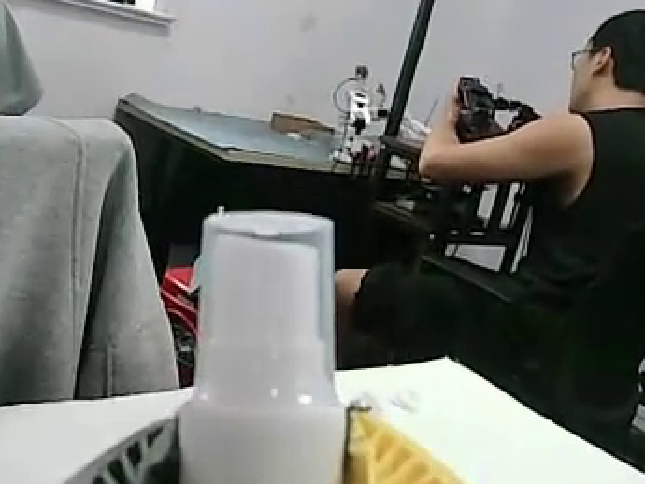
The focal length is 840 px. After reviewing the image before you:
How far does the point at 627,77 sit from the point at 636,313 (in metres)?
0.483

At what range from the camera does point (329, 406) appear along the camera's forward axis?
0.119 metres

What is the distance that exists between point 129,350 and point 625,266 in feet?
3.909

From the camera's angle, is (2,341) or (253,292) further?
(2,341)

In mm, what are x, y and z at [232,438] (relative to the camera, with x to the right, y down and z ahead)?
(-12, 27, 114)

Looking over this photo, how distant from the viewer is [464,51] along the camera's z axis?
3651 millimetres

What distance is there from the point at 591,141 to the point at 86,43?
1.742m

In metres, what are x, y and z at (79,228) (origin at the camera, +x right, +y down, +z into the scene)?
(-0.190, -0.010, 0.652)

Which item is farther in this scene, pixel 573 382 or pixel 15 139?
pixel 573 382

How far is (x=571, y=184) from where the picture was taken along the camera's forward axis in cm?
171.2

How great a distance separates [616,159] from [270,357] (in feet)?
5.532

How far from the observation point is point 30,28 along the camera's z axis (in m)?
2.638

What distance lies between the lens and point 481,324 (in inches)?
70.93

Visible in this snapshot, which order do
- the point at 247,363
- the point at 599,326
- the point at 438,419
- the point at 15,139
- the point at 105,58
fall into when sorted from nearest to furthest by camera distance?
the point at 247,363, the point at 15,139, the point at 438,419, the point at 599,326, the point at 105,58

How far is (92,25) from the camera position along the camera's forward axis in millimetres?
2746

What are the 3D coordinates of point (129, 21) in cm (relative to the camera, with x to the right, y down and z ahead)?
(-64.6, -73.9, 281.4)

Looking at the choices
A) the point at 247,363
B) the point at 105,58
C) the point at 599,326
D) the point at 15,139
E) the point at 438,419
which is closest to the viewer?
the point at 247,363

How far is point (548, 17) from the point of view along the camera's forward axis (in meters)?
3.408

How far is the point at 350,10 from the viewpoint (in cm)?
333.8

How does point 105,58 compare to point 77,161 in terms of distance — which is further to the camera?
point 105,58

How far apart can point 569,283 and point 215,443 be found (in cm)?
166.8

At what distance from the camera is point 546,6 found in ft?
11.209

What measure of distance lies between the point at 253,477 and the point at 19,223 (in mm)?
540
